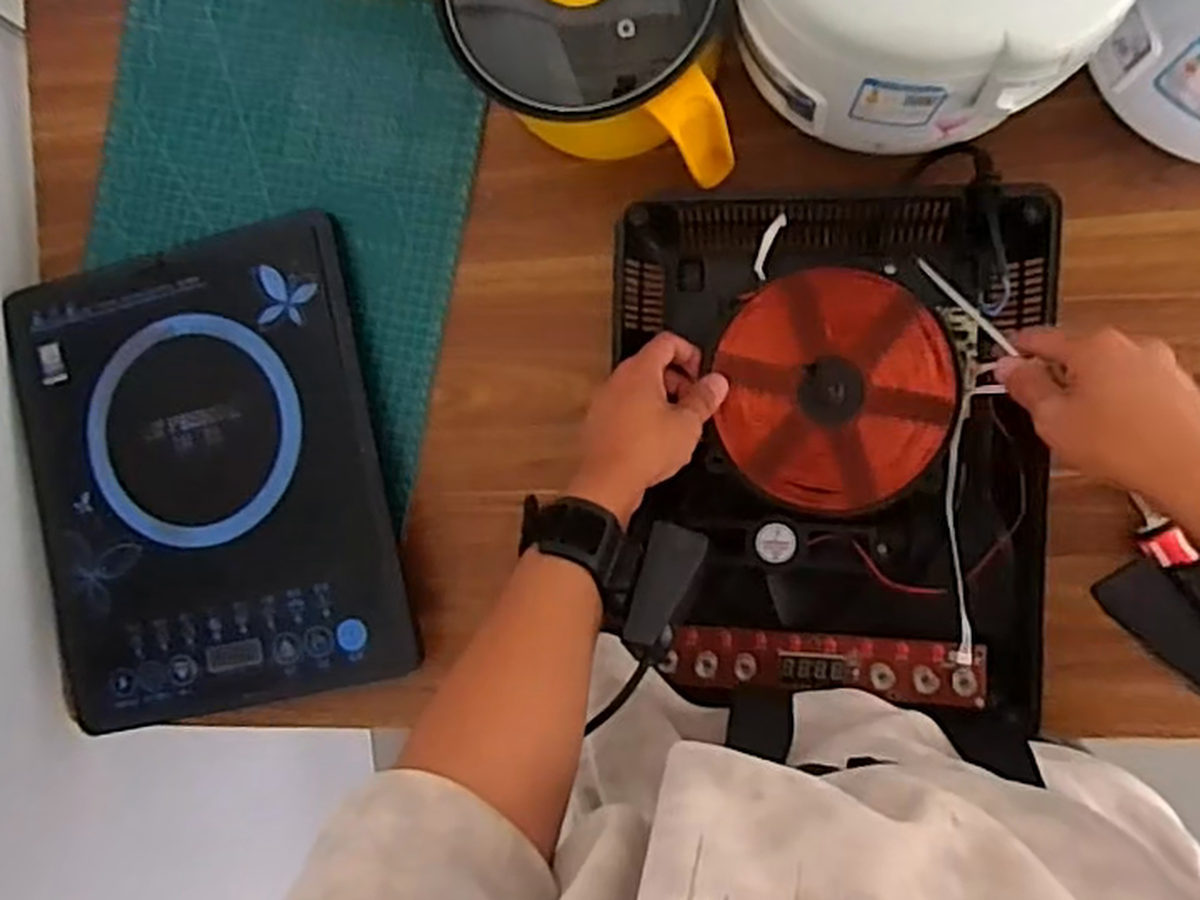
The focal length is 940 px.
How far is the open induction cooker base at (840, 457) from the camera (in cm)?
61.0
